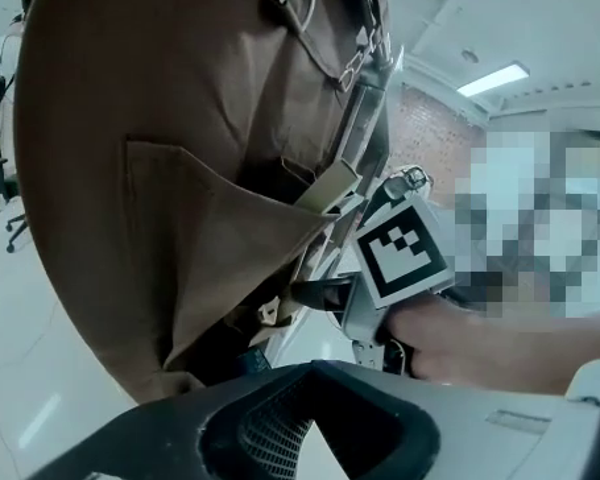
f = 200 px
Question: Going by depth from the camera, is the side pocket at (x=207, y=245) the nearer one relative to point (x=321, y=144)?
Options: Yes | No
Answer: Yes

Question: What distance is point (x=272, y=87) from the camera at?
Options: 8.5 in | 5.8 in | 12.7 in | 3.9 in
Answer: 3.9 in

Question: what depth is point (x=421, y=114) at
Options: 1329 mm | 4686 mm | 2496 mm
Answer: 2496 mm

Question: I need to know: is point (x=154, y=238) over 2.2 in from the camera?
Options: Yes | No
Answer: Yes

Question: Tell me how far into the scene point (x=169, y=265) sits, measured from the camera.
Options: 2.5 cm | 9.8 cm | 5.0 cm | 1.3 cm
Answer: 9.8 cm

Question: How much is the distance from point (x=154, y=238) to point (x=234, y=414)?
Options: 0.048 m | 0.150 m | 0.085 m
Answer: 0.085 m

